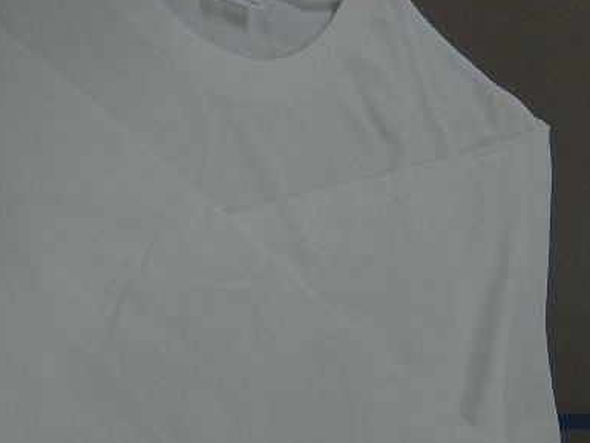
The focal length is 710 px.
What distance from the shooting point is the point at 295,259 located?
0.374 metres

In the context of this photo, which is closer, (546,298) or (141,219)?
(141,219)

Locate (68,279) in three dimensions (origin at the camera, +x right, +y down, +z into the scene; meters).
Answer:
(-0.096, 0.025, 0.294)

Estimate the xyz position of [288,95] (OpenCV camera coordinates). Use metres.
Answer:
(-0.004, -0.069, 0.400)

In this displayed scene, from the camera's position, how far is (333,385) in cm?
36.9

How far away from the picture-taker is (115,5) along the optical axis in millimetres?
344

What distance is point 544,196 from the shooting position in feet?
1.734

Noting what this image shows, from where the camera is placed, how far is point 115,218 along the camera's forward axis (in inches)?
12.41

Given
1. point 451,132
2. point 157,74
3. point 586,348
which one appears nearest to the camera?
point 157,74

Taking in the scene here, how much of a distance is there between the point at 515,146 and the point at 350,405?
0.807 feet

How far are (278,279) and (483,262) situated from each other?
0.164 m

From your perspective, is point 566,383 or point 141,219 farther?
point 566,383

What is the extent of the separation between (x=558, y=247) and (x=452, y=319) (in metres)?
0.138

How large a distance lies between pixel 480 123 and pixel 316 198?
16.9 cm

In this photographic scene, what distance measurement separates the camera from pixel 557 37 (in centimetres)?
60.0

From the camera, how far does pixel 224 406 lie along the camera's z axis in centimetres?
32.6

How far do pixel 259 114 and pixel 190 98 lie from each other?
4.2 centimetres

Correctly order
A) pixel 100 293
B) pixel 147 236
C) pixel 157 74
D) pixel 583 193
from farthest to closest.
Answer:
pixel 583 193 → pixel 157 74 → pixel 147 236 → pixel 100 293

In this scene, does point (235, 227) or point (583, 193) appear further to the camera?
point (583, 193)

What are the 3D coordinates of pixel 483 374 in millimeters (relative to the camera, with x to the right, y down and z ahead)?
(113, 93, 438)

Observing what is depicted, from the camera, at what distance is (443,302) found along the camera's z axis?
1.427 ft

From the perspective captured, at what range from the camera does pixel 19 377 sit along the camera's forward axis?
0.889 feet

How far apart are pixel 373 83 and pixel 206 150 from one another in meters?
0.137
